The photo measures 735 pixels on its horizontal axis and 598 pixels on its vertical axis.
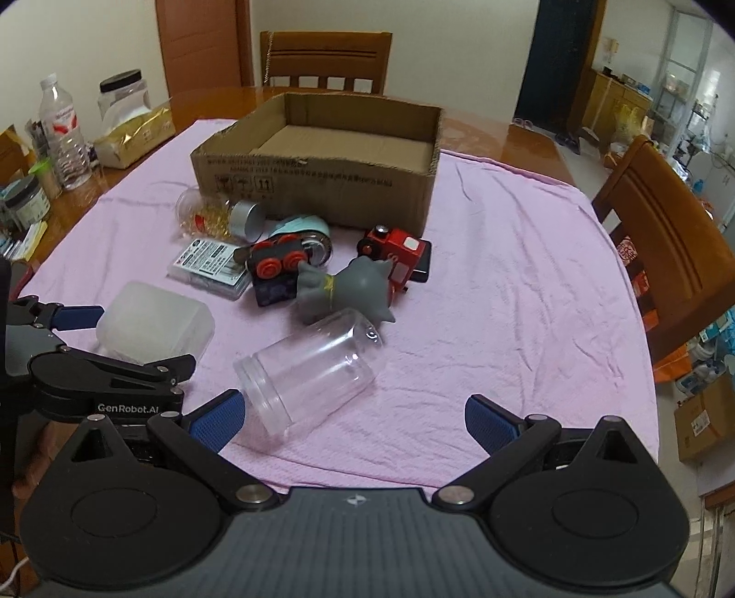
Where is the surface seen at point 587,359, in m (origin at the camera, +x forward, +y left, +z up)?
(0.256, -0.207, -0.039)

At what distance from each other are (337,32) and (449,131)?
1.805 ft

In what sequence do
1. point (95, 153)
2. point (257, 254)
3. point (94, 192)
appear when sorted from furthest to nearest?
point (95, 153), point (94, 192), point (257, 254)

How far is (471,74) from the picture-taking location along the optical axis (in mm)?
1597

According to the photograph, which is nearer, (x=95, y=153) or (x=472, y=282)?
(x=472, y=282)

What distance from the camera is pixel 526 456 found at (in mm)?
68

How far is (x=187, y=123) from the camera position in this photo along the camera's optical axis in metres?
0.54

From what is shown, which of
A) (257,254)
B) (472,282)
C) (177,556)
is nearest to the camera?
(177,556)

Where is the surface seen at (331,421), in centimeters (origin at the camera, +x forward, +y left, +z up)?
(22.3, 1.8, -7.1)

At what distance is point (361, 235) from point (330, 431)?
0.651 feet

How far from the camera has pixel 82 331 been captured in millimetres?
248

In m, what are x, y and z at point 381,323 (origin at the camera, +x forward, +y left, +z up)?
(0.274, -0.019, -0.006)

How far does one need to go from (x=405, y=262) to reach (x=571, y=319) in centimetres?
17.4

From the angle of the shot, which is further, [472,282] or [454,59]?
[454,59]

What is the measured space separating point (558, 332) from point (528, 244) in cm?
11.8

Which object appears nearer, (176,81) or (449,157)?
(449,157)

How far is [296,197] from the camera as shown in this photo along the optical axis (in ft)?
1.05

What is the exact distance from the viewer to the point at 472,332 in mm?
272

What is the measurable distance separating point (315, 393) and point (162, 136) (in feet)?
1.84

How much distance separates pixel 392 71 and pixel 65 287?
2.14 metres

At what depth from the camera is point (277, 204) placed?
329 millimetres

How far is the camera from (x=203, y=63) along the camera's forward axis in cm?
143.7

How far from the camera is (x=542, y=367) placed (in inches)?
9.89
